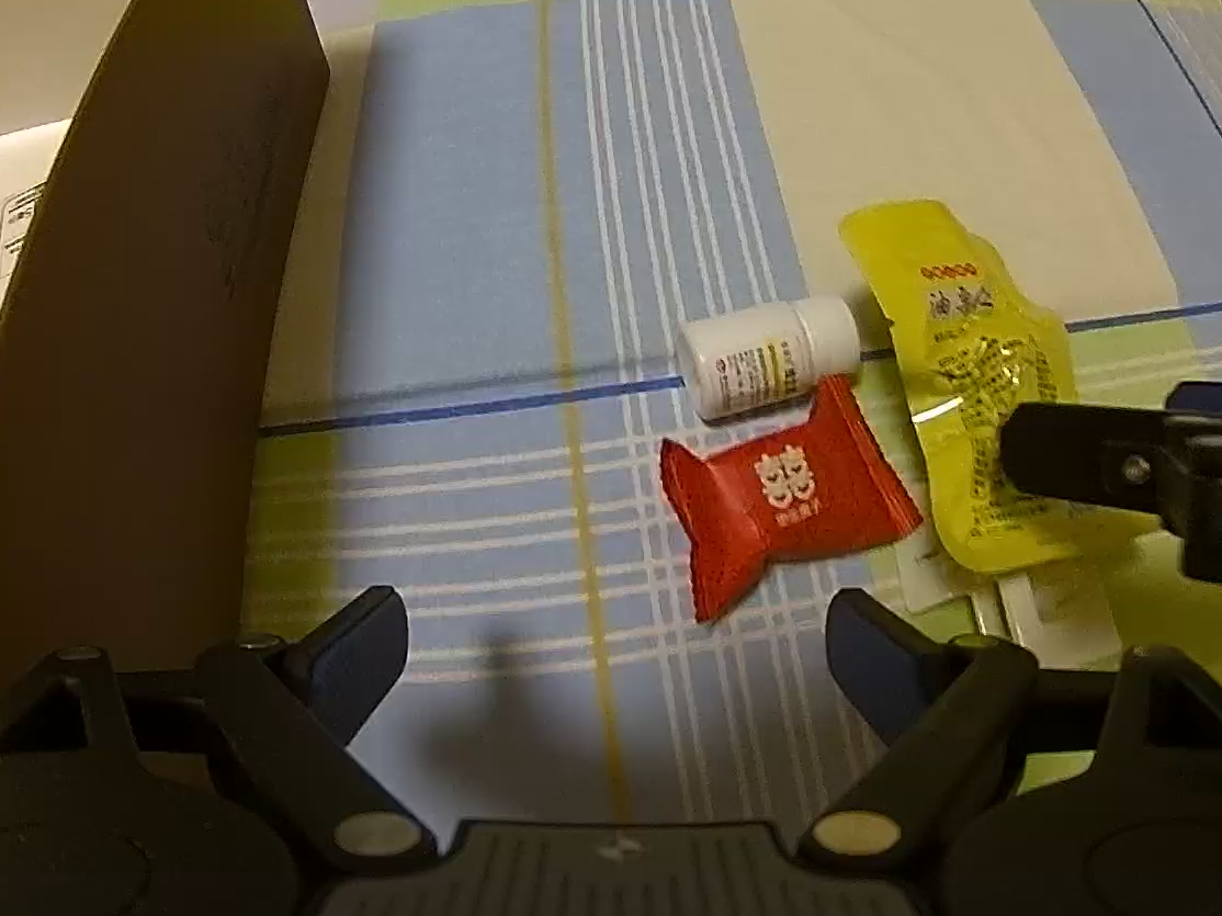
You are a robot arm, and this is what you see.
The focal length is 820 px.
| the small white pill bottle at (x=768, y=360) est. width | 2.6 cm. |
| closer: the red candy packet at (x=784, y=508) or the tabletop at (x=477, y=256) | The red candy packet. |
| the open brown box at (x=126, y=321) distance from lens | 15.0 cm. |
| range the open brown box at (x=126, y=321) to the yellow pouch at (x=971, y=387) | 19.5 cm. |
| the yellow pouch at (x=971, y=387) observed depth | 18.8 cm. |
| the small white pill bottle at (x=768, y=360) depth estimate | 21.2 cm. |
